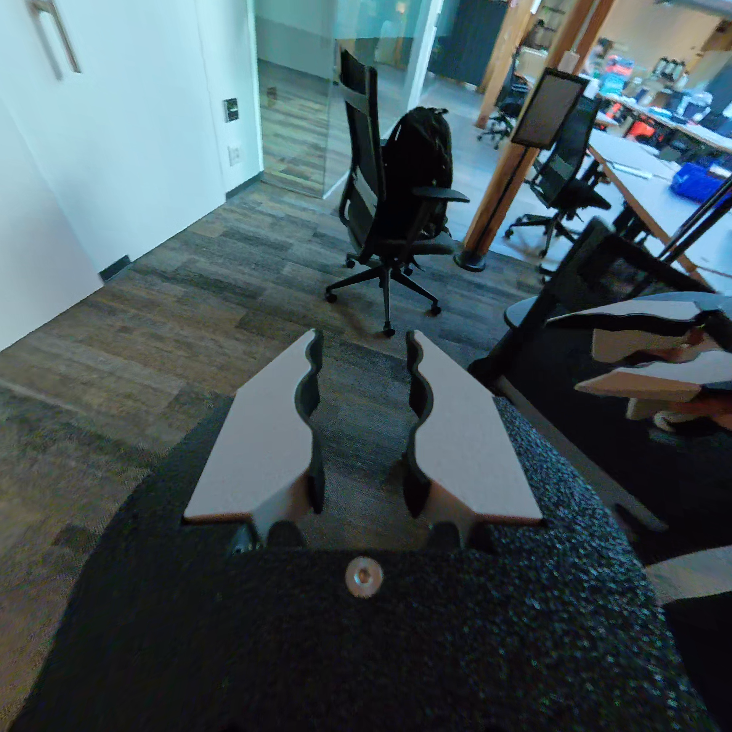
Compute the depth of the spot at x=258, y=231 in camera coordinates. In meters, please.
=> 2.09 m
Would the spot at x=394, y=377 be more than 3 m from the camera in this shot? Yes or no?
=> No
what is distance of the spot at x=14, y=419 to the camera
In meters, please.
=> 1.05 m
